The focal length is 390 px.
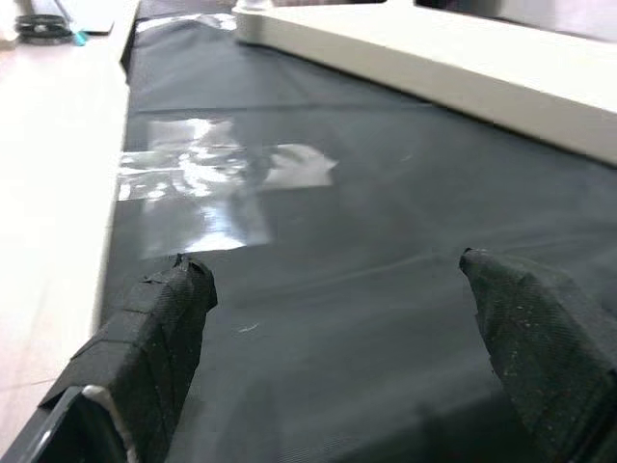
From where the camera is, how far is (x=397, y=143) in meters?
0.299

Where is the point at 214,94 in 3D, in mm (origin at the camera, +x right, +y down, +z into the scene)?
(-90, -125, 357)

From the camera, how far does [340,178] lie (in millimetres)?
248

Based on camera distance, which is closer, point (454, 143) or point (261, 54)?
point (454, 143)

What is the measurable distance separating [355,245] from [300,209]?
40 millimetres

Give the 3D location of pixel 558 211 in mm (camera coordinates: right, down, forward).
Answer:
(144, -12, 234)

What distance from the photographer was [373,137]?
0.305 meters

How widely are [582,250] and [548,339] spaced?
16.3 cm

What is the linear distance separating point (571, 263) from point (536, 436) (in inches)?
5.76

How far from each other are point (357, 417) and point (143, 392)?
8.1cm

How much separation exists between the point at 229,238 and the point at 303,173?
0.255ft

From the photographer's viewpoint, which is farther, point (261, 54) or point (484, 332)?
point (261, 54)

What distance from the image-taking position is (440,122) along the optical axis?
0.340 metres

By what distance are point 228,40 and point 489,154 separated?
38.6cm

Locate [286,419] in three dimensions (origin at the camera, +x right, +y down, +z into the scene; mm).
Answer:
(-9, 59, 125)

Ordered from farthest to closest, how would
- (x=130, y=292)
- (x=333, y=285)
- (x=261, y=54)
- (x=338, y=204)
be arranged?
1. (x=261, y=54)
2. (x=338, y=204)
3. (x=333, y=285)
4. (x=130, y=292)

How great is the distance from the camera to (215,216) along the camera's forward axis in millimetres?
206

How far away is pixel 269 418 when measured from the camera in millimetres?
125

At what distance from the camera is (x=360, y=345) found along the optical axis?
0.489ft

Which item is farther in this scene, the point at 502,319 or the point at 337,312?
the point at 337,312

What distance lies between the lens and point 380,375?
140mm

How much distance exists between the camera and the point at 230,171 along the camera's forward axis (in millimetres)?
245

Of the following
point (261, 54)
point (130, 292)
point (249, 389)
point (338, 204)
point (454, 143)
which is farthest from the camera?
point (261, 54)
